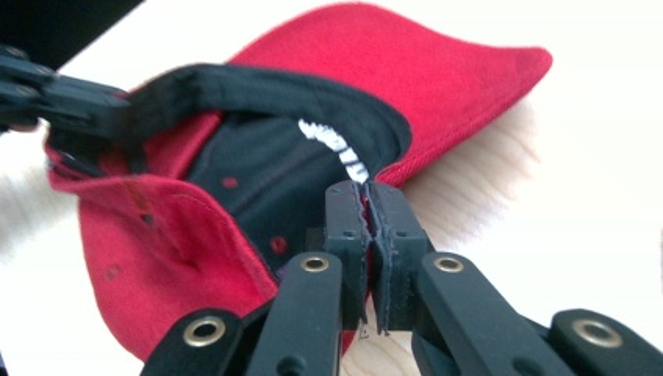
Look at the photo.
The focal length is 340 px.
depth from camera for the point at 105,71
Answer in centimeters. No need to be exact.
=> 33 cm.
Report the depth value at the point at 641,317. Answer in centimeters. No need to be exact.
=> 12 cm.
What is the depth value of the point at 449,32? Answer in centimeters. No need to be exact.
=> 22 cm.
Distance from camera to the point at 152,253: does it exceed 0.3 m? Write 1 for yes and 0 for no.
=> 0
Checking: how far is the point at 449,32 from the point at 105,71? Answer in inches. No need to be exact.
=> 13 in.
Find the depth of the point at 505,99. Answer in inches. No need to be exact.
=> 6 in.
